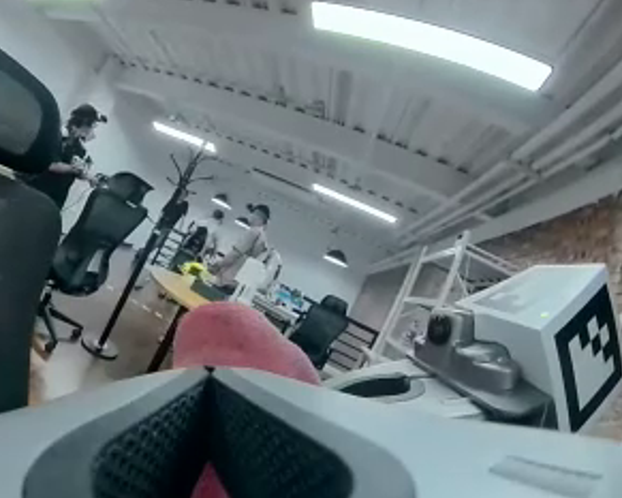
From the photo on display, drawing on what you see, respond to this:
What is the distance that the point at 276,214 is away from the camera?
5.038 m

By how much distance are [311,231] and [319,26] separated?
12.242 ft

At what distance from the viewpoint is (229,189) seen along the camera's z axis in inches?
187.50

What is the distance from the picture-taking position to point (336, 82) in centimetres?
283.4

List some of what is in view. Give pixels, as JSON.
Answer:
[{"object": "cloth", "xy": [246, 338]}]

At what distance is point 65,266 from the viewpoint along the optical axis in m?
1.501

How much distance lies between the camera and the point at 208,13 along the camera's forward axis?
2.221 metres

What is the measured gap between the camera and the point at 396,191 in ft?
14.263

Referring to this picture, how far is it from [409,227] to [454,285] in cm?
236.0

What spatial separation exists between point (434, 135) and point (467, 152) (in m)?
0.365

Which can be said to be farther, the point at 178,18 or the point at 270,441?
the point at 178,18

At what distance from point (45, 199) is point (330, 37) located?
234.6cm

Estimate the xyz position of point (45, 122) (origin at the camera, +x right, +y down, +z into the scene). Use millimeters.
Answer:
(-430, -214, 391)

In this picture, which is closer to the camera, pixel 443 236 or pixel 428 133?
pixel 428 133

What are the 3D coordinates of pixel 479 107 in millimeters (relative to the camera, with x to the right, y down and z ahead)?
(1158, -884, 2058)

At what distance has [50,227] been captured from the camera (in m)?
0.476

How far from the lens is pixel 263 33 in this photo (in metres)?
2.204

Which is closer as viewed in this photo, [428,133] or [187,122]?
[428,133]
